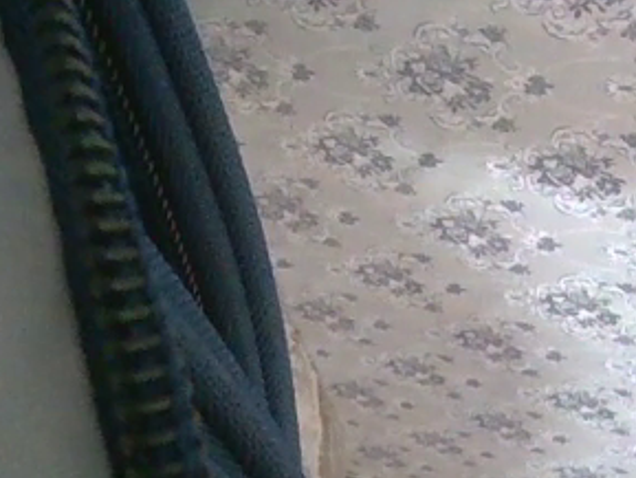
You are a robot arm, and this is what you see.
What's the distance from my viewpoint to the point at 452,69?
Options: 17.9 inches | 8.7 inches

17.9 inches

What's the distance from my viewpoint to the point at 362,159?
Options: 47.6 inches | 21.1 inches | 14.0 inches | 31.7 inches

21.1 inches

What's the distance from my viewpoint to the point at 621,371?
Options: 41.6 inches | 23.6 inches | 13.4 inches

23.6 inches

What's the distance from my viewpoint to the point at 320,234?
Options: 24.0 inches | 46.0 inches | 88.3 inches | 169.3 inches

24.0 inches

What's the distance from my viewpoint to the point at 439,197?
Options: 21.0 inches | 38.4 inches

21.0 inches

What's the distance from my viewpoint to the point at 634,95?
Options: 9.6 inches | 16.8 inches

16.8 inches

